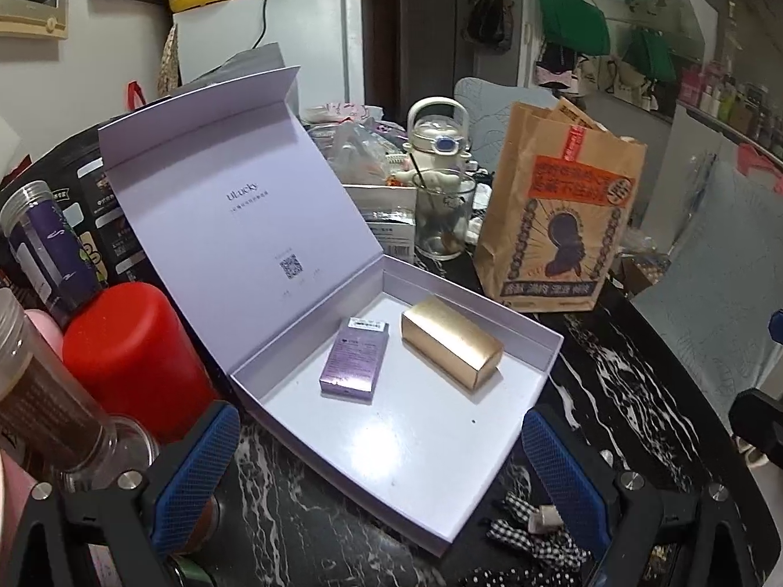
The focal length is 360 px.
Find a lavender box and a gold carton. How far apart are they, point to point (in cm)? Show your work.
Lavender box: pixel (268, 257), depth ≈ 32.3 cm
Gold carton: pixel (435, 330), depth ≈ 34.5 cm
Gap in the image plane ≈ 17.4 cm
Depth gap = 34.5 − 32.3 = 2.2 cm
Straight-line distance = √(gap in the image plane² + depth gap²) = √(17.4² + 2.2²) = 17.5 cm
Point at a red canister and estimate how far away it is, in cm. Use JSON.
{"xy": [129, 349], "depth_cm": 18.9}
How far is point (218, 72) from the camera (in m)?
0.427
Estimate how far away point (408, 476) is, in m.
0.274
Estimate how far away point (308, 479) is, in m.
0.274
